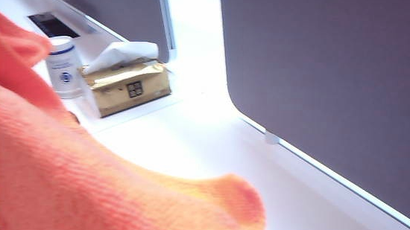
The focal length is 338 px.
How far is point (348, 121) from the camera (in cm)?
35.3
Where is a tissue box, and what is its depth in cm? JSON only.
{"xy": [127, 86], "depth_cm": 57.2}
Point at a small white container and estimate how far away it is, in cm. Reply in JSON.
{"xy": [64, 67], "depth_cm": 61.3}
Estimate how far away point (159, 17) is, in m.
0.624
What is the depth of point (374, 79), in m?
0.306
